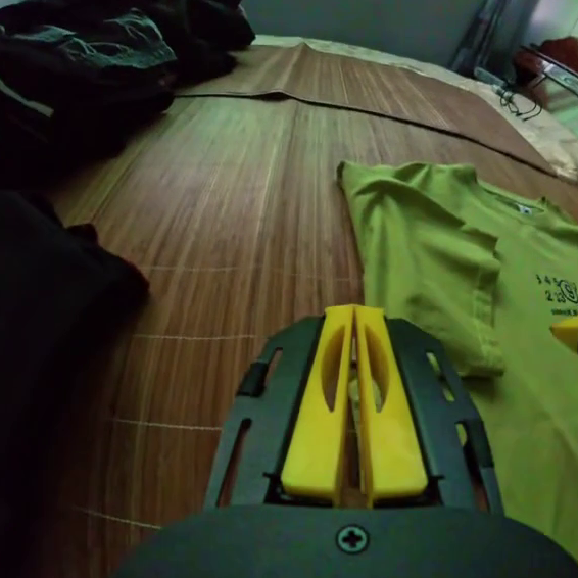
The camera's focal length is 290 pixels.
1. Estimate the depth separation of the mat at x=236, y=184 relative to the t-shirt at x=562, y=428. (in inches)
~8.4 in
2. depth check: the surface at x=533, y=461 vs the surface at x=333, y=200, which is farther
the surface at x=333, y=200
3. Distance of the surface at x=467, y=187 from camera < 10 in? Reply YES or NO.
NO
4. the surface at x=573, y=217 further from lens than the surface at x=238, y=226
Reply YES or NO.
YES
5. Give me the range from the camera to the surface at x=185, y=483. (in inches)
~7.9 in
